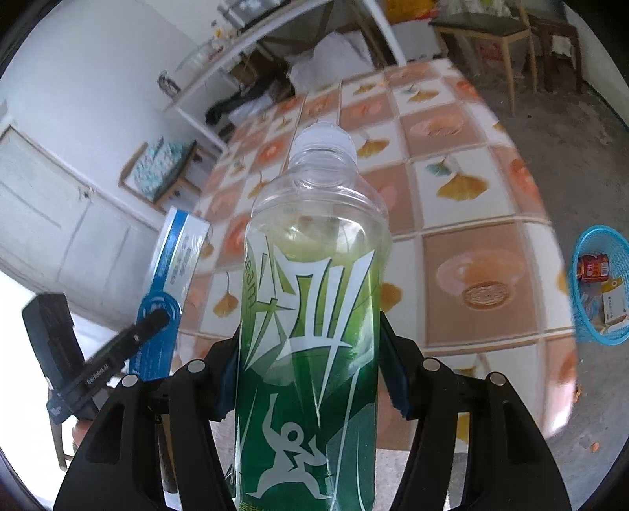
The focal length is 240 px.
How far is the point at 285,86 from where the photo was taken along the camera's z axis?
3.736ft

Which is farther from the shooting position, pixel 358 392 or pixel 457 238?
pixel 457 238

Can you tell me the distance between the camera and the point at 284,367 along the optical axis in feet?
0.258

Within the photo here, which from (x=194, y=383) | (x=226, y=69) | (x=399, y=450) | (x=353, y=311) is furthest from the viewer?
(x=226, y=69)

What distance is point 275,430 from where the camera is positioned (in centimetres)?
6.9

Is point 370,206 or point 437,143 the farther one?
point 437,143

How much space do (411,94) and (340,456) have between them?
1.401 ft

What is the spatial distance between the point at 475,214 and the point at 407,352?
6.24 inches

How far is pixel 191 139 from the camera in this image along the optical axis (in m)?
1.509

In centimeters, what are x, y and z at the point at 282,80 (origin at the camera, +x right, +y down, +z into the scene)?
(-16.9, -105.3, 112.7)

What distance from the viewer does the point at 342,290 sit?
9.0 cm

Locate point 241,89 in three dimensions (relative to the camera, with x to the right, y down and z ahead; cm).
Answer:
(-43.9, -107.0, 120.2)

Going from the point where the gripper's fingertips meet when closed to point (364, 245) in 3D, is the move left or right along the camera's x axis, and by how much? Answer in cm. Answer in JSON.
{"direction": "right", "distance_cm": 2.0}

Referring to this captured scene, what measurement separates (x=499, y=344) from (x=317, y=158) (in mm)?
170

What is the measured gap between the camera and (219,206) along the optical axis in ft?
1.450

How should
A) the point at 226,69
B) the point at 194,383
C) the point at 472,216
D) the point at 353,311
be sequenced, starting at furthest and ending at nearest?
the point at 226,69, the point at 472,216, the point at 353,311, the point at 194,383

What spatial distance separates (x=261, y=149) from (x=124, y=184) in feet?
4.202

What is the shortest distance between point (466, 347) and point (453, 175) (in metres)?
0.163

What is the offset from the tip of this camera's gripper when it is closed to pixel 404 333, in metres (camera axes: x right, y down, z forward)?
(0.070, 0.019, 0.040)

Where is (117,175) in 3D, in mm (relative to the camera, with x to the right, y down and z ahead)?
(-1350, -589, 1201)

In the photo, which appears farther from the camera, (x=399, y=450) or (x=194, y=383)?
(x=399, y=450)

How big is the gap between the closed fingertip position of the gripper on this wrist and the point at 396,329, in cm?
8.1

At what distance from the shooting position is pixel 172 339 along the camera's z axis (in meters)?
0.196

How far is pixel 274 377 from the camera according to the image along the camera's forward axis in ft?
0.255

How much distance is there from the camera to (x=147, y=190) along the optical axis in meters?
1.259

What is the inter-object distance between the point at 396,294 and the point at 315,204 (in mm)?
122

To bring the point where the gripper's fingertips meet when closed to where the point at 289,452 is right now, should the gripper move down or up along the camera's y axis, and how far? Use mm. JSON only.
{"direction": "down", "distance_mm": 31}
